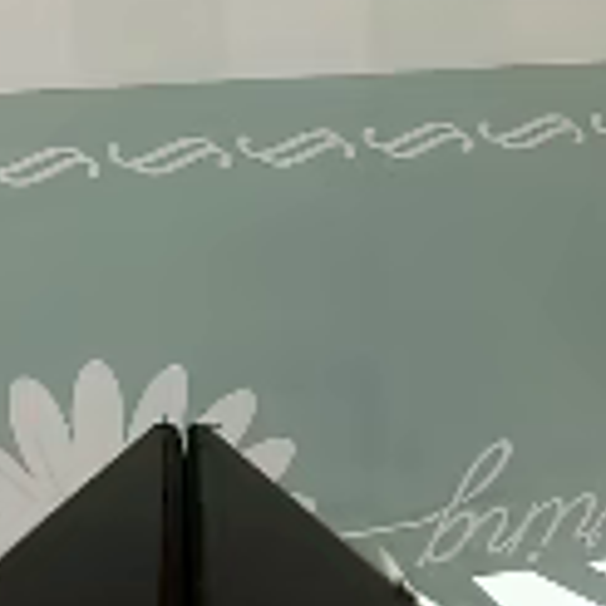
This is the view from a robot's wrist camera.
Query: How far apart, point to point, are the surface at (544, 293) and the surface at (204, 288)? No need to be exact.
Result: 10cm
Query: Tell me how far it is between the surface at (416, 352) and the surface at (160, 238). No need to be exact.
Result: 8cm
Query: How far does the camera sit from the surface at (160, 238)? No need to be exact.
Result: 31cm
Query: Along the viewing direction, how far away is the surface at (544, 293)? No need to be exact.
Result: 36cm
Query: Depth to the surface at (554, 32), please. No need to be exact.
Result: 34cm
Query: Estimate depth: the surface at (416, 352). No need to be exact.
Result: 35cm
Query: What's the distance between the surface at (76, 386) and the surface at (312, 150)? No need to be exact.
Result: 9cm
